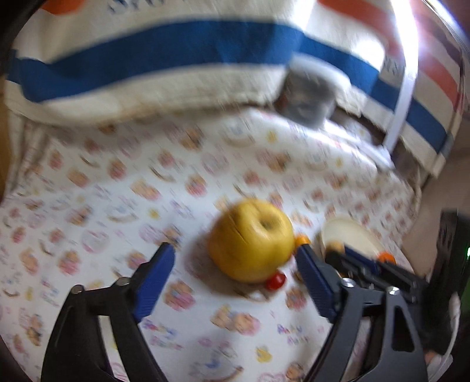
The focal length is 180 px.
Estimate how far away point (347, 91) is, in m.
0.238
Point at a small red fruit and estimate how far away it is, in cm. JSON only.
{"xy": [275, 283], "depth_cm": 17.5}
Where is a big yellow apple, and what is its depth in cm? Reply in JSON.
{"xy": [252, 240], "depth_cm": 15.2}
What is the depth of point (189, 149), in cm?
24.2
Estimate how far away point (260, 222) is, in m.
0.169
